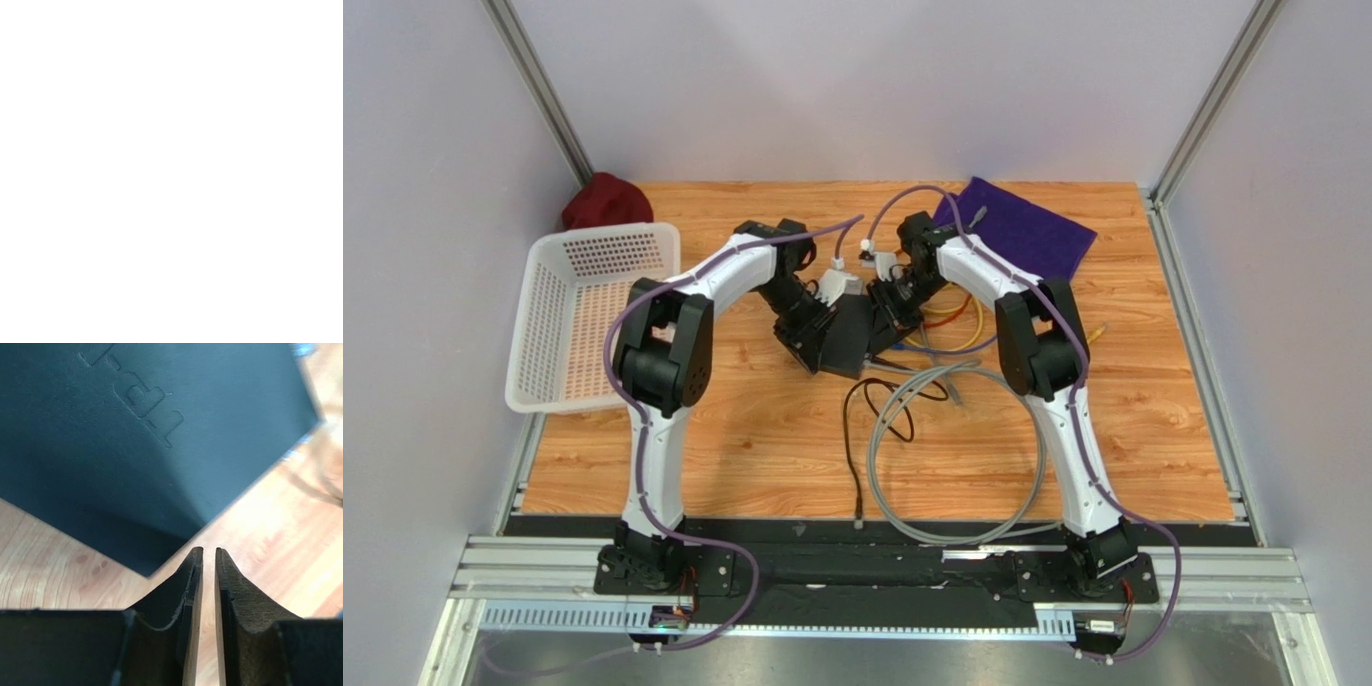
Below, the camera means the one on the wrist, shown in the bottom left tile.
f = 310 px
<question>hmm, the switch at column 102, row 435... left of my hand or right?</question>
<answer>left</answer>
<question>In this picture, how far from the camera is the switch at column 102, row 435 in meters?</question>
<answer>0.091</answer>
